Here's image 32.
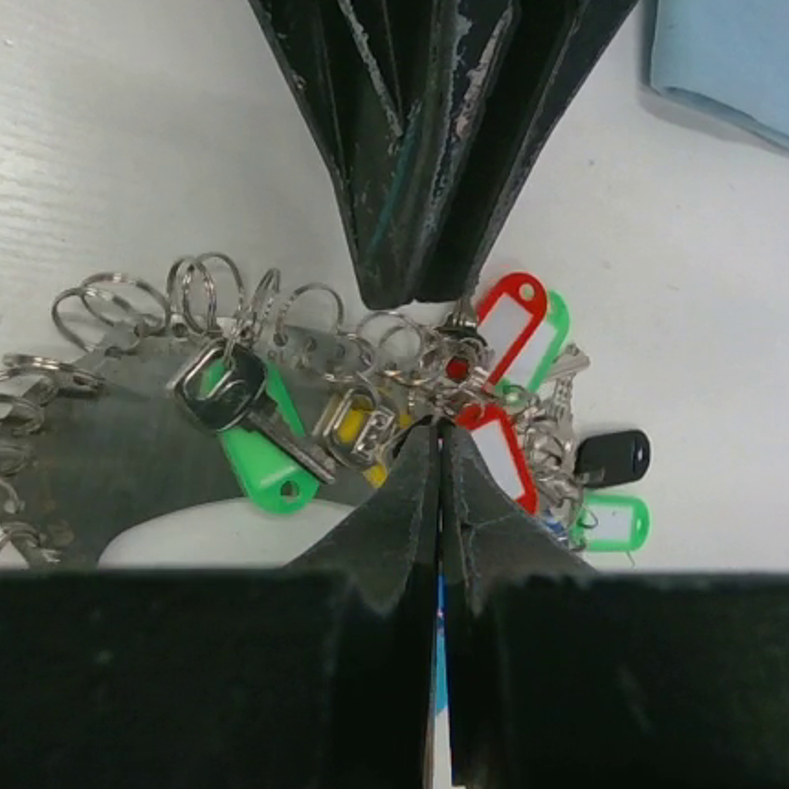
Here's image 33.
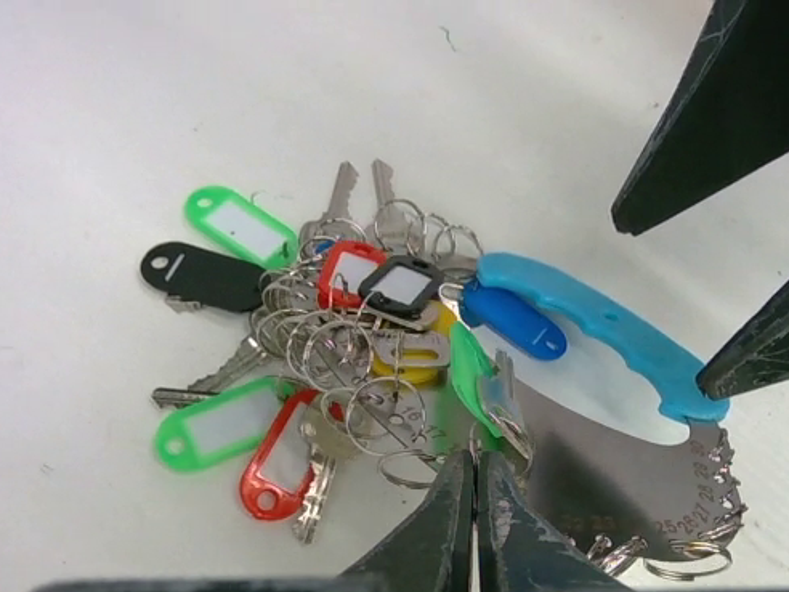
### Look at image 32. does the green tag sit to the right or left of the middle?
Right

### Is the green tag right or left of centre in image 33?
Left

